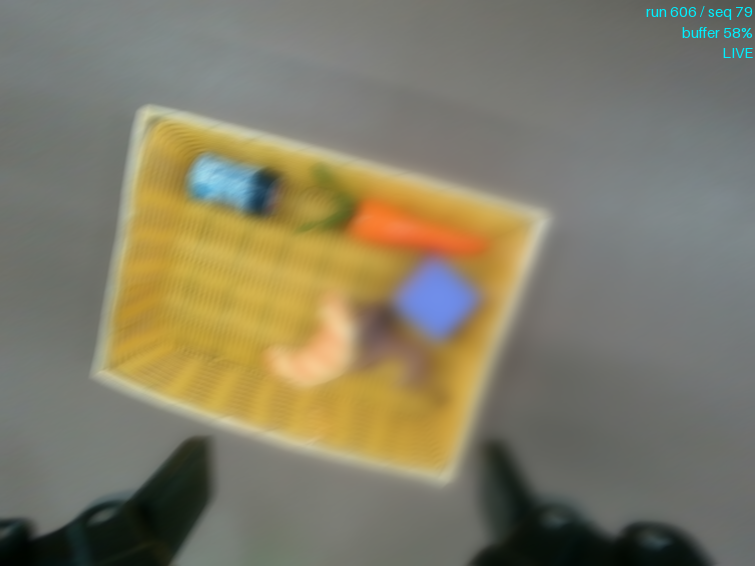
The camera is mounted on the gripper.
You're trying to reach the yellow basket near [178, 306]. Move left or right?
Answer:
left
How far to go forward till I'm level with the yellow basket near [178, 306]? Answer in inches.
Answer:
14.0
